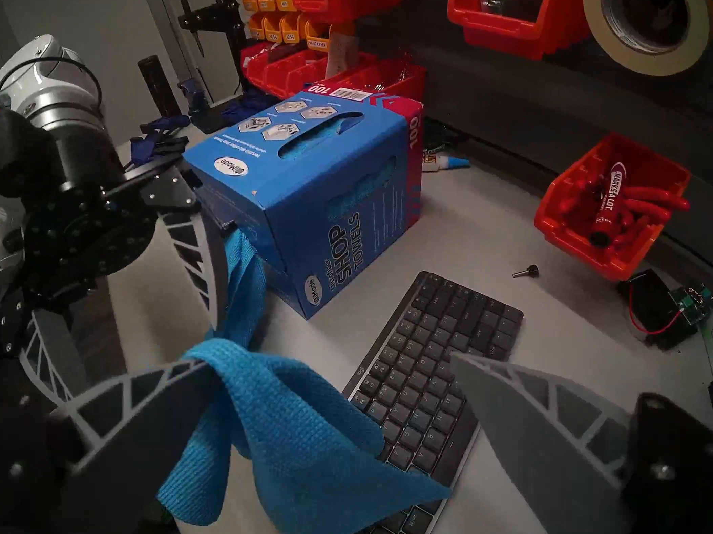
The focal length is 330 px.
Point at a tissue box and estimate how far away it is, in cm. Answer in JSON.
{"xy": [318, 177], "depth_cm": 30.9}
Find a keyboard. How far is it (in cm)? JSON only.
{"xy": [405, 387], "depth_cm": 31.8}
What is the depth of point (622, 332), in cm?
33.8
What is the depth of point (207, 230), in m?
0.166
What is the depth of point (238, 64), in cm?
85.9
